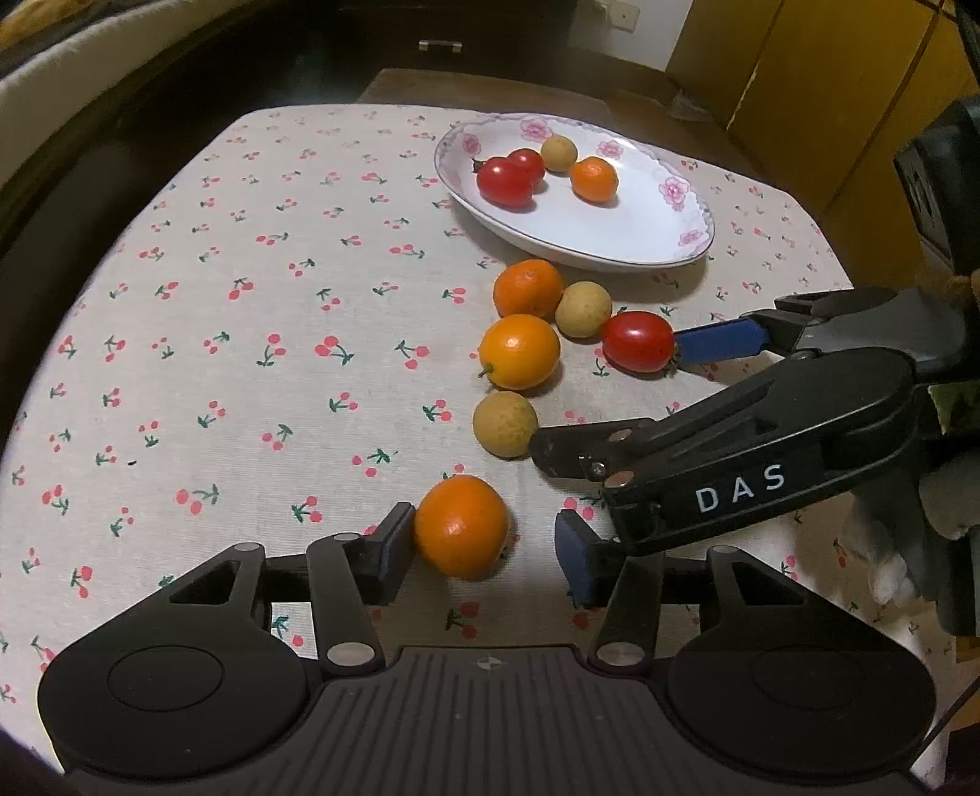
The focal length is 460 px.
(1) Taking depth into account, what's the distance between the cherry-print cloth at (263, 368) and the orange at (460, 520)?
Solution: approx. 12.1 cm
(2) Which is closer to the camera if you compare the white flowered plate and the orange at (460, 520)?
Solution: the orange
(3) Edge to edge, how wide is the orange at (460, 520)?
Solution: approx. 3.1 cm
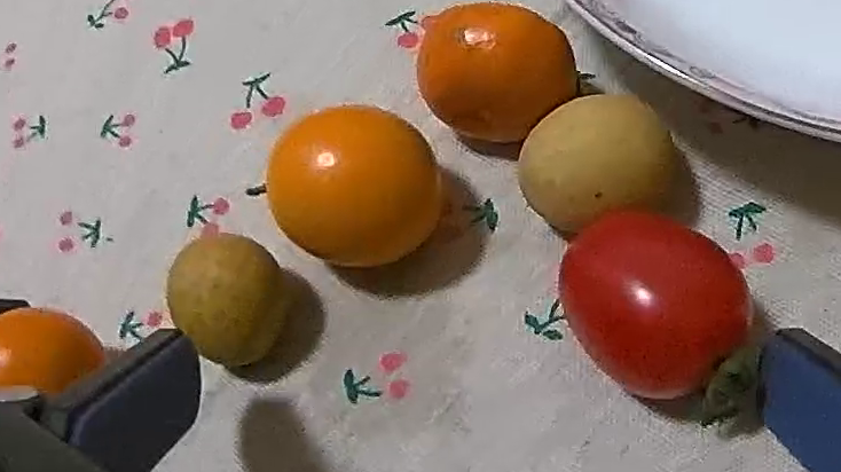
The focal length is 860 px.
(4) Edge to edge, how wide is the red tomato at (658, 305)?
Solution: approx. 3.4 cm
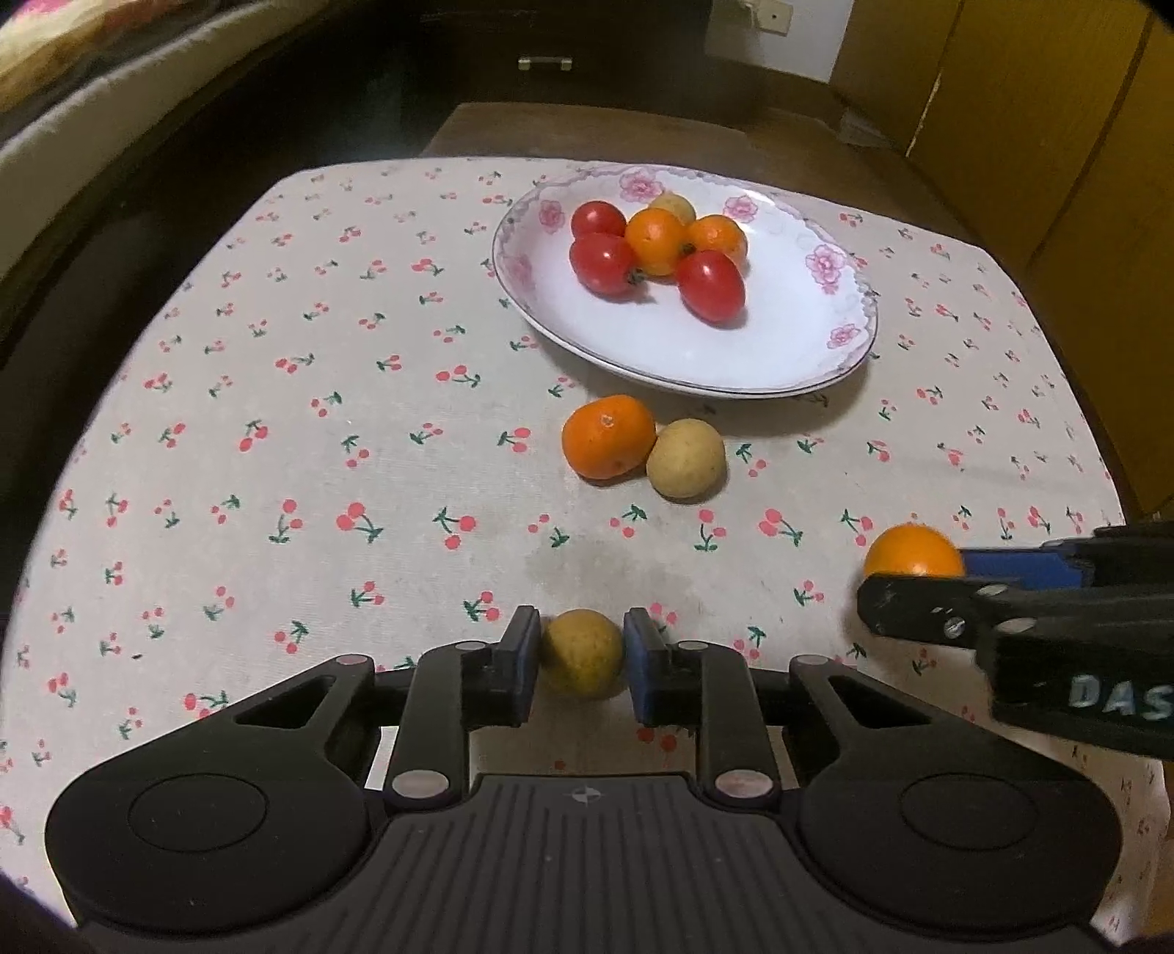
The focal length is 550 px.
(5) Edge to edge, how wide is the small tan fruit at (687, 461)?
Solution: approx. 2.9 cm
